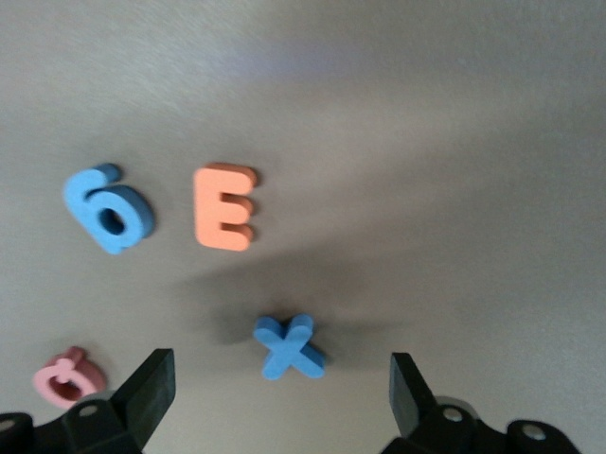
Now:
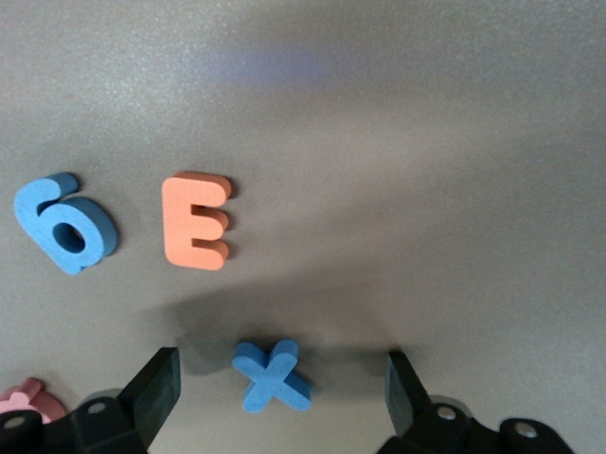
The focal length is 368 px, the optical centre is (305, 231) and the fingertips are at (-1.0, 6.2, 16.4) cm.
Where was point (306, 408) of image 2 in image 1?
[319, 376]
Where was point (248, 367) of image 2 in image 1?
[268, 338]
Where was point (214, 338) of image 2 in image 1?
[238, 312]
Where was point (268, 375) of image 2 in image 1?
[285, 345]
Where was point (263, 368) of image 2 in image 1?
[281, 340]
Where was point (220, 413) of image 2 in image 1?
[241, 380]
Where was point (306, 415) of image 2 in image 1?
[319, 383]
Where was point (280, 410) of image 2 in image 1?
[296, 378]
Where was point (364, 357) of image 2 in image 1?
[373, 331]
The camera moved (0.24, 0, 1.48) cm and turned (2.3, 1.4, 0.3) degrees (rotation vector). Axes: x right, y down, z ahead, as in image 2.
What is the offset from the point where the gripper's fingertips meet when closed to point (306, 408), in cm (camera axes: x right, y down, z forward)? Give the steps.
Same point in image 1: (319, 376)
Lens distortion: small
With the camera's turn undone = (319, 376) rotated by (-2.3, -1.4, -0.3) degrees = (311, 393)
Disparity in y = 393 - 408 = -15 px
Pixels from centre = 393 - 231 = 162 px
Depth = (focal length × move down - pixels from centre × move ahead) / disparity = (368 × 0 - 162 × 1.48) / (-15) = (0 - 239.76) / (-15) = -239.76 / (-15) = 16.0 cm
Right of the camera = (x - centre x) × depth / focal length = (306 - 305) × 16.0 / 368 = 0.0 cm
Down from the camera = (y - centre y) × depth / focal length = (408 - 231) × 16.0 / 368 = 7.7 cm
Offset = (right, down, depth) - fingertips = (0.0, 7.7, 16.0) - (-1.0, 6.2, 16.4) = (1.0, 1.5, -0.4) cm
Between the fingers? maybe
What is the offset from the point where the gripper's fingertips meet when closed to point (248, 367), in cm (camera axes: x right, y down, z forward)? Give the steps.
Same point in image 1: (268, 338)
Lens distortion: small
With the camera's turn undone = (268, 338) rotated by (-2.3, -1.4, -0.3) degrees = (259, 355)
Disparity in y = 355 - 367 = -12 px
Pixels from centre = 355 - 231 = 124 px
Depth = (focal length × move down - pixels from centre × move ahead) / disparity = (368 × 0 - 124 × 1.48) / (-12) = (0 - 183.52) / (-12) = -183.52 / (-12) = 15.3 cm
Right of the camera = (x - centre x) × depth / focal length = (248 - 305) × 15.3 / 368 = -2.4 cm
Down from the camera = (y - centre y) × depth / focal length = (367 - 231) × 15.3 / 368 = 5.7 cm
Offset = (right, down, depth) - fingertips = (-2.4, 5.7, 15.3) - (-1.0, 6.2, 16.4) = (-1.4, -0.5, -1.1) cm
Between the fingers? yes
